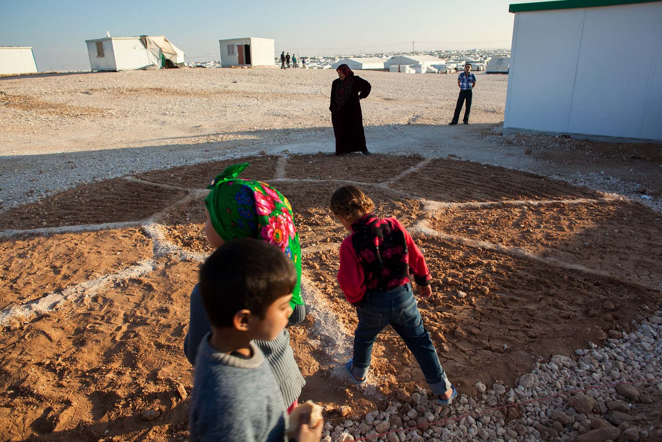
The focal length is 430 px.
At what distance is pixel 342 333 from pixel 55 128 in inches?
486

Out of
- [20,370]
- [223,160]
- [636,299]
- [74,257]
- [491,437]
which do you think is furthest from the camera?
[223,160]

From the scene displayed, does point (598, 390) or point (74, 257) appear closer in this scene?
point (598, 390)

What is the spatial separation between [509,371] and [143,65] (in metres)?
28.6

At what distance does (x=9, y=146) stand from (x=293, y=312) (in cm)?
1092

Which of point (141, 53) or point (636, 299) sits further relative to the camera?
point (141, 53)

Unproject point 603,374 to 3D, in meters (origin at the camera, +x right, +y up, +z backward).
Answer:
(1.73, -0.97, -2.71)

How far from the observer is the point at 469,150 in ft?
29.9

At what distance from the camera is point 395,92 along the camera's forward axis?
20.7m

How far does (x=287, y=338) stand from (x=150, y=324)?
82.0 inches

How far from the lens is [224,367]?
1.12 meters

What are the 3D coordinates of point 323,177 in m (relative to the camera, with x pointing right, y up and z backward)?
(-0.12, 0.71, -7.06)

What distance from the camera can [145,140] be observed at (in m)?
10.5

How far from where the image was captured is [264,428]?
3.81ft

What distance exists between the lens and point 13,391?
2662 millimetres

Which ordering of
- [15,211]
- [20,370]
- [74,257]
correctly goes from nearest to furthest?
[20,370]
[74,257]
[15,211]

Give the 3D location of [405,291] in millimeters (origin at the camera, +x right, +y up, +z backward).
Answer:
(396, -374, -2260)

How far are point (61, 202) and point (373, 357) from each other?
5.22 meters

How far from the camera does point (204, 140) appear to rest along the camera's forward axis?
10.5 m

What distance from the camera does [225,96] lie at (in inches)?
691

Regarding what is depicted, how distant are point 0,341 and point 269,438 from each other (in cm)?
309

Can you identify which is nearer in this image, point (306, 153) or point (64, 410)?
point (64, 410)

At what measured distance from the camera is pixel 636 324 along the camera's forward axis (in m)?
3.22
